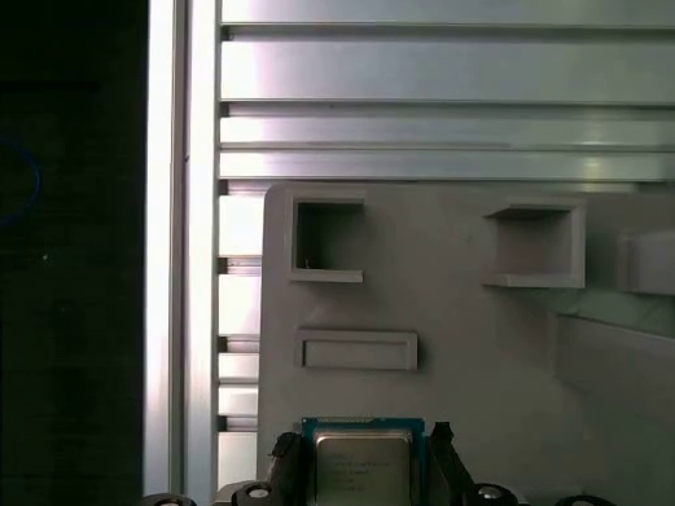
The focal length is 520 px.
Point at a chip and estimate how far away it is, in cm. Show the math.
Position in the image: (367, 471)
Opposite edges: (312, 478), (423, 478)
Size in pixels = 423 - 312 = 111 px
True size ~ 3.3 cm
Distance = focal length * true size / size in pixels = 520 * 3.3 / 111 = 15.5 cm
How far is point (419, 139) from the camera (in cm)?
26.3
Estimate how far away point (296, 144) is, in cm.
26.4
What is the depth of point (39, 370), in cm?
110.8
